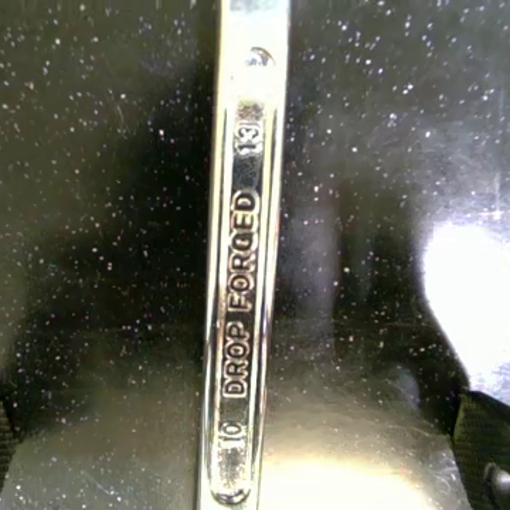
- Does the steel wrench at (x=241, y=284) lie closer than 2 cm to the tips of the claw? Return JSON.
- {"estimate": false}
